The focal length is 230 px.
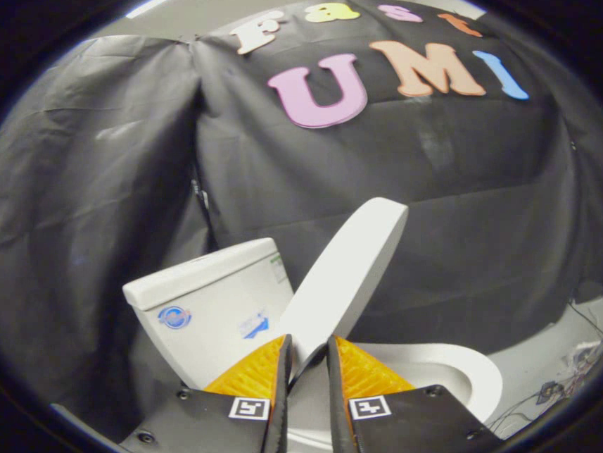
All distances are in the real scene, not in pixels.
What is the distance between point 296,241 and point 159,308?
0.499 m

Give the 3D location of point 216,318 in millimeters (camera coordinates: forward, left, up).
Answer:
(291, 125, -149)

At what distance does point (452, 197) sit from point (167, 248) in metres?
0.807

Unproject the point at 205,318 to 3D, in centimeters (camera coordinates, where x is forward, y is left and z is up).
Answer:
(27.7, 13.7, -14.2)

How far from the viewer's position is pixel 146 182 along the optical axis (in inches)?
20.67

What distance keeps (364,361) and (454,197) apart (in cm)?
62.6

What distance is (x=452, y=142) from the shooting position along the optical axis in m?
0.517

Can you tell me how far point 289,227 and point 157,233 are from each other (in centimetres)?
38.8

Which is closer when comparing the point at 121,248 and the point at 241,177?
the point at 121,248

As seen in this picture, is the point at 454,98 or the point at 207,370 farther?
the point at 454,98

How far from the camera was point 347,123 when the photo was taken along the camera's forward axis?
1.969 feet

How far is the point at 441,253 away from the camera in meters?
0.571

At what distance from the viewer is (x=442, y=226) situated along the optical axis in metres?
0.564

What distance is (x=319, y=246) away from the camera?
680 mm

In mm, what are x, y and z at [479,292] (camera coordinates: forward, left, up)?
(534, -556, -223)

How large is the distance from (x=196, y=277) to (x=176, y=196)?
0.457 metres

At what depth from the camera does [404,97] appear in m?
0.528

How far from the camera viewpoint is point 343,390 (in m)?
0.070

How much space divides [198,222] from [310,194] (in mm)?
362

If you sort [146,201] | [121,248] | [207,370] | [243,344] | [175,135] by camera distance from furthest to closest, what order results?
[175,135], [146,201], [121,248], [243,344], [207,370]

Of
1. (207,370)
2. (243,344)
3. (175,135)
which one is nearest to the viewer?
(207,370)

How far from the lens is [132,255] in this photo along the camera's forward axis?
17.56 inches

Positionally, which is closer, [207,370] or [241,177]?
[207,370]
